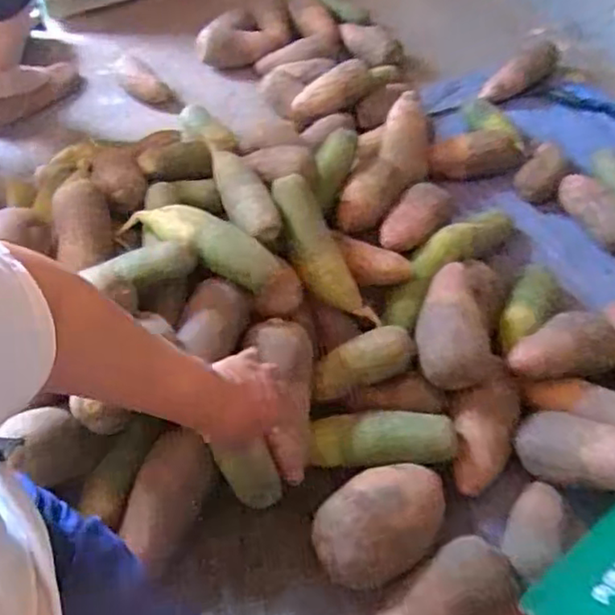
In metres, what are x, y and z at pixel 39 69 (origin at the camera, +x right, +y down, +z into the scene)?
(-0.534, -0.476, 1.184)

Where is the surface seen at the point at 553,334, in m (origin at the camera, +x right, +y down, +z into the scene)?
(0.275, 0.027, 0.790)

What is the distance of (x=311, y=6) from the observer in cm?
124.4

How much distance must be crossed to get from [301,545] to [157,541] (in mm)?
157

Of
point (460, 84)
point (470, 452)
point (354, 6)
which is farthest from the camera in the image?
point (354, 6)

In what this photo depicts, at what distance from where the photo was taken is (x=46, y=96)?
1125 millimetres

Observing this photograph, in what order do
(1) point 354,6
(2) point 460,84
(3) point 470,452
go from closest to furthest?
(3) point 470,452
(2) point 460,84
(1) point 354,6

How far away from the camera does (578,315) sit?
81.9cm

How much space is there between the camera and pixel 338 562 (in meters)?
0.67

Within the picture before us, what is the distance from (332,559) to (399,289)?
0.33m

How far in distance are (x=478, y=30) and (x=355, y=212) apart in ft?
2.56

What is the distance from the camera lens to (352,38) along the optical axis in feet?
3.97

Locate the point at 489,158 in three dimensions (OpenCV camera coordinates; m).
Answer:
(0.279, -0.237, 1.044)

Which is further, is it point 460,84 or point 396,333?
point 460,84

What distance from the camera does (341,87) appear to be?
1.09 m

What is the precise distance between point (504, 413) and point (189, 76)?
847 millimetres

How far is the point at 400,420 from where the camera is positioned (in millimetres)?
764

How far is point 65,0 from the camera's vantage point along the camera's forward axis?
1251 millimetres

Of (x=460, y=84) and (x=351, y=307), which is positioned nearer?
(x=351, y=307)

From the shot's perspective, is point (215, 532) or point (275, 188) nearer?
point (215, 532)

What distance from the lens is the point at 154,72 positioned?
1.22 meters

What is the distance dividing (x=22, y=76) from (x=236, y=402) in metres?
0.86

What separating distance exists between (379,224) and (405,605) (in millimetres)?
455
